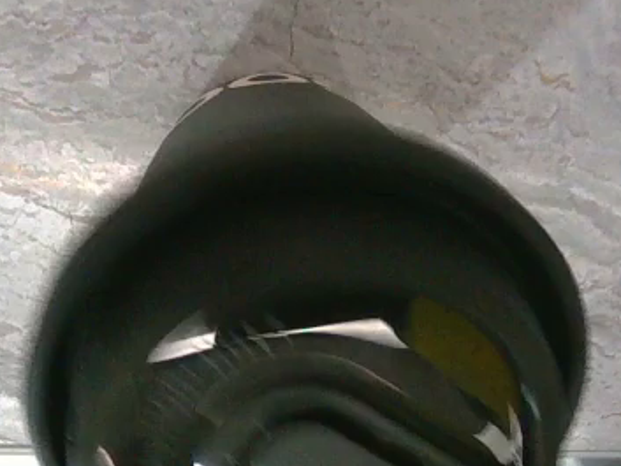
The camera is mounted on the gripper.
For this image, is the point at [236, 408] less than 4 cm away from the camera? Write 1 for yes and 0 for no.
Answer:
0
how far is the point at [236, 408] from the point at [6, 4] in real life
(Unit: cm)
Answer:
14 cm
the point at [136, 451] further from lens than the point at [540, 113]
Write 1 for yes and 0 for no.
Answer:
0
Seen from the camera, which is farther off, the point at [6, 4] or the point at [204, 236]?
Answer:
the point at [6, 4]
